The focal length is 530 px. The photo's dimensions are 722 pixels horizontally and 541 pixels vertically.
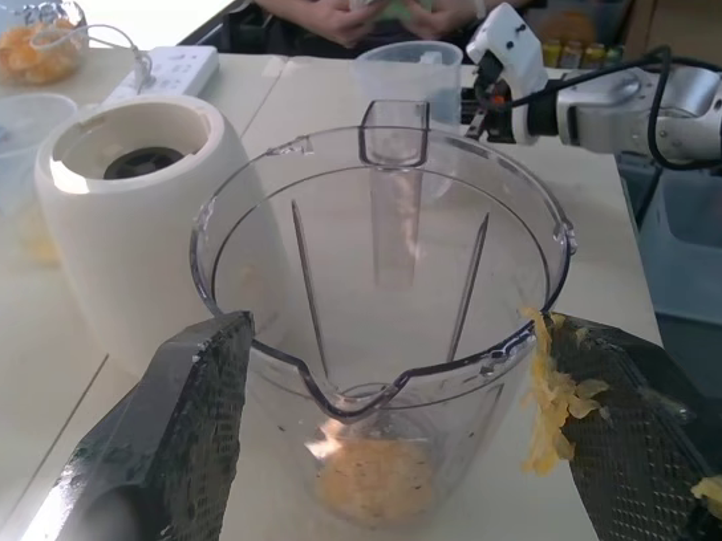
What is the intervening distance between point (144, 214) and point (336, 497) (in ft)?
0.537

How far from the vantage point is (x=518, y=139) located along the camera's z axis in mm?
454

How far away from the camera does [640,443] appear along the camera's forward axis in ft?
0.224

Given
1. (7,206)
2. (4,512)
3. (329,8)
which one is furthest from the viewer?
(329,8)

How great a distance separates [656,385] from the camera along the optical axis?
69 mm

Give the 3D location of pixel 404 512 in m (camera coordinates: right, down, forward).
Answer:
(0.021, 0.121, 0.257)

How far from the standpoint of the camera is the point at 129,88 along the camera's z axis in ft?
1.944

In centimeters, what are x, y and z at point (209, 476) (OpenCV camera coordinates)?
(-2.1, 2.9, 7.2)

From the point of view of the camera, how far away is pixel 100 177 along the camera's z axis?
287 mm

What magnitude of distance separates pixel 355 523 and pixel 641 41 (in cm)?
151.6

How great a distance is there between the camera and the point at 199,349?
7.4 cm

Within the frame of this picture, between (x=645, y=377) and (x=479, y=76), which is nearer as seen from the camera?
(x=645, y=377)

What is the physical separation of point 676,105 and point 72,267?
0.404 meters

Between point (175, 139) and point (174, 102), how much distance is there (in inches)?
0.84

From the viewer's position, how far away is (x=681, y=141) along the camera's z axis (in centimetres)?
37.7

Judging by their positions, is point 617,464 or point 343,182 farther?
point 343,182

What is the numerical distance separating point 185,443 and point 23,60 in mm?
737

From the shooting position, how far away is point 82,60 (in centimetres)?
67.6

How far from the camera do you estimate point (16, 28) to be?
0.648 meters

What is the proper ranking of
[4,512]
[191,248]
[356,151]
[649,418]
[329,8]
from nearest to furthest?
[649,418], [191,248], [356,151], [4,512], [329,8]

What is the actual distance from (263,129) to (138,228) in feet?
1.156

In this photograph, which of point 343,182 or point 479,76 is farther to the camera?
point 479,76

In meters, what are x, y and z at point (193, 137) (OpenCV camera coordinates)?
(-0.097, -0.076, 0.299)
